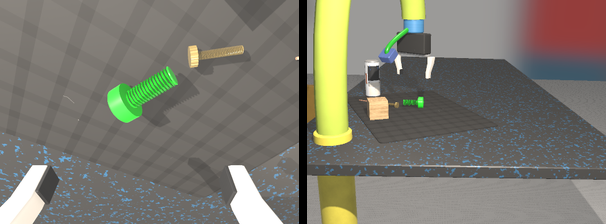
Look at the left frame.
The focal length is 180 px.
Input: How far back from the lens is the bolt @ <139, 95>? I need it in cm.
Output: 18 cm
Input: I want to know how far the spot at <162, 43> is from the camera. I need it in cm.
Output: 17 cm
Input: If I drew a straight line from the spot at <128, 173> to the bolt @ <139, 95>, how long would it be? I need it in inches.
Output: 7 in
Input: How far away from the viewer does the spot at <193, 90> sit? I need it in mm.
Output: 203 mm
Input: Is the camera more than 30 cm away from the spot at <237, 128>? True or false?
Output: false
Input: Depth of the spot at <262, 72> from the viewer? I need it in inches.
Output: 7 in
